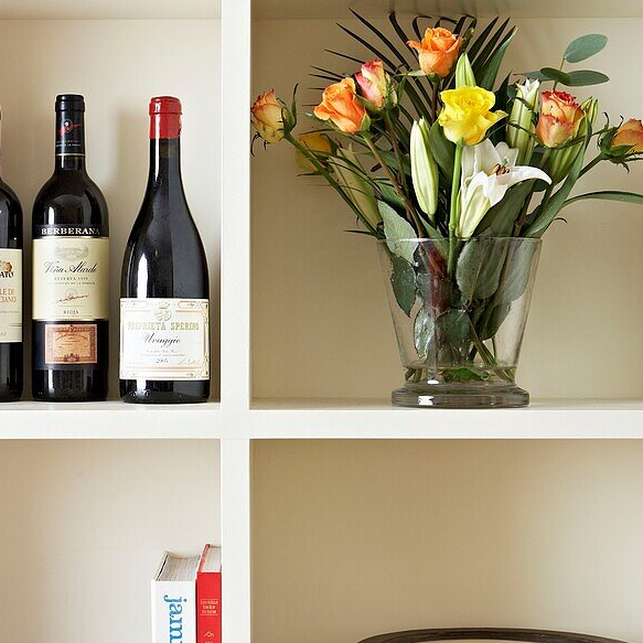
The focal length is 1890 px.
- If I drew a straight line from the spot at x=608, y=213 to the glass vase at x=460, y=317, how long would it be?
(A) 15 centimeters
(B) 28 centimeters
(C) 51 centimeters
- B
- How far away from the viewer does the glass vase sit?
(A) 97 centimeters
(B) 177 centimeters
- B
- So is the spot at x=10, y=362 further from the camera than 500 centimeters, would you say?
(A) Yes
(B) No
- B
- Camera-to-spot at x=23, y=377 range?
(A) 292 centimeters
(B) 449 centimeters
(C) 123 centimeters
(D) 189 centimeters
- D
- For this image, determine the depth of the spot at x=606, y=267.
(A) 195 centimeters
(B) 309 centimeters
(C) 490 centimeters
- A
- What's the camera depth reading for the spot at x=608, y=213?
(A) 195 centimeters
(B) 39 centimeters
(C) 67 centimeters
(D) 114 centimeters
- A
